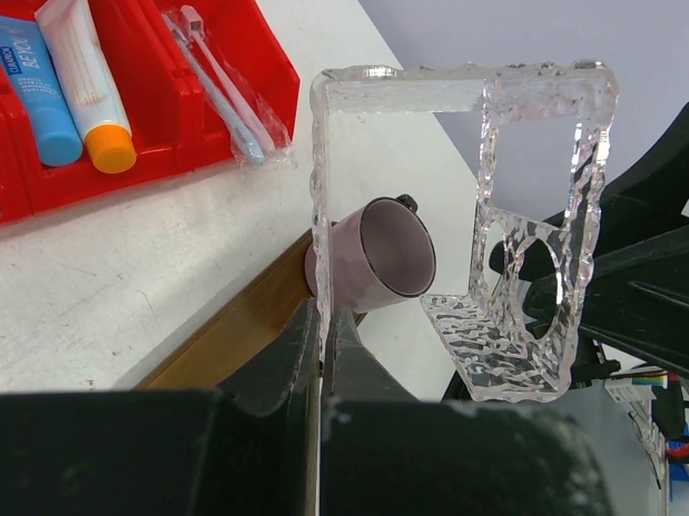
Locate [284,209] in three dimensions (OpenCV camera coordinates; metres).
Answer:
(-0.061, -0.049, 0.447)

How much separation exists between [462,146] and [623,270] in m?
0.644

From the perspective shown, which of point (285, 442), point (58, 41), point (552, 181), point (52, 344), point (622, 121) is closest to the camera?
point (285, 442)

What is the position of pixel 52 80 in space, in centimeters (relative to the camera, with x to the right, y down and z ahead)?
(-19.8, -12.0, 29.3)

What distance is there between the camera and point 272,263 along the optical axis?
0.384 meters

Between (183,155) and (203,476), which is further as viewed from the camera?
(183,155)

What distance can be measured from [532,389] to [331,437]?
0.129 meters

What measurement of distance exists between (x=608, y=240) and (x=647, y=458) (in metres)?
0.870

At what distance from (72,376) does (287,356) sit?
0.258m

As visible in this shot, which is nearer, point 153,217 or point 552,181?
point 153,217

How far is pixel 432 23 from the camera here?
686 millimetres

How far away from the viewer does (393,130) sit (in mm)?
624

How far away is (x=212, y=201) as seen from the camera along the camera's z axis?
395 millimetres

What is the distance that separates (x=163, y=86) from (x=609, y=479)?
0.844 meters

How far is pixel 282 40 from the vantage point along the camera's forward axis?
0.534 metres

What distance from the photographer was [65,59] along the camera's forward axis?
299mm

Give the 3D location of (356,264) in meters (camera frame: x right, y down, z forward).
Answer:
(0.010, 0.005, 0.343)

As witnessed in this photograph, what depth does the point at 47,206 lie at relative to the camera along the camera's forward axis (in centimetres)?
27.8

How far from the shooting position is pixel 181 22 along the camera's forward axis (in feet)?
1.346

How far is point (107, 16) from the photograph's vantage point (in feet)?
1.068

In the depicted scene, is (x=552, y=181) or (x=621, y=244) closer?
(x=621, y=244)

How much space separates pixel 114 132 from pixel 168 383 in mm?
170

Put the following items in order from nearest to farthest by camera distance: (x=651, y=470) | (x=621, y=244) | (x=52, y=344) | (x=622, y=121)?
(x=621, y=244)
(x=52, y=344)
(x=622, y=121)
(x=651, y=470)
